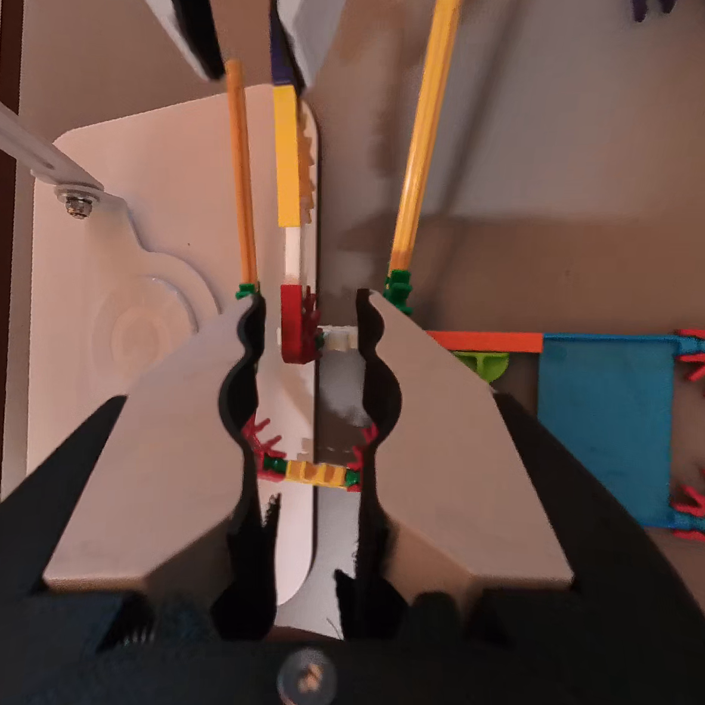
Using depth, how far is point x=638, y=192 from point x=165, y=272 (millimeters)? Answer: About 188 mm apart.
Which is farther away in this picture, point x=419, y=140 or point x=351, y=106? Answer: That's point x=351, y=106.
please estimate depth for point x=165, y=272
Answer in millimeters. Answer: Somewhere near 216 mm.
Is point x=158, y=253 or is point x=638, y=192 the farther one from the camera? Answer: The more distant is point x=158, y=253.
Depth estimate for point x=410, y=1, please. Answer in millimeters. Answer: Point x=410, y=1 sits about 189 mm away.
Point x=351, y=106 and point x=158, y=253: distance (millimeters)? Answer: It's about 108 mm.
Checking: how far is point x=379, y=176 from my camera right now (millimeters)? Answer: It's roughly 193 mm from the lens.
